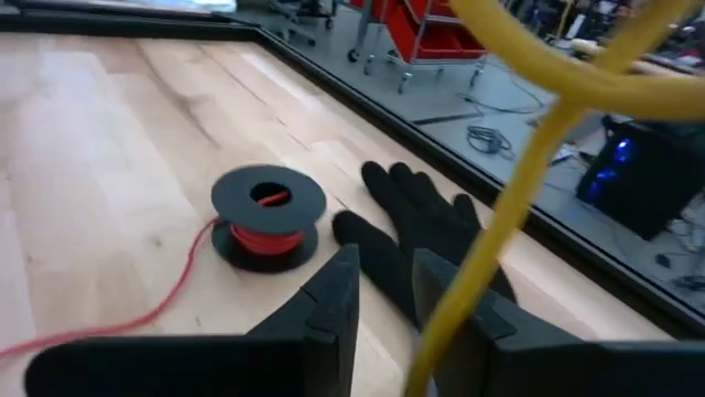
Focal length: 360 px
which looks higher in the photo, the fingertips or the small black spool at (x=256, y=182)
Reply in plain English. The small black spool at (x=256, y=182) is higher in the photo.
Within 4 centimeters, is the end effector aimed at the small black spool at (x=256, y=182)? No.
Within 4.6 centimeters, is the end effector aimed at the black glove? No.
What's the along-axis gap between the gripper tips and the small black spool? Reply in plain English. Measured along the approach axis, the fingertips are short of the small black spool by 11.5 centimeters.
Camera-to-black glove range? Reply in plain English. The camera's distance to the black glove comes out to 25.6 centimeters.
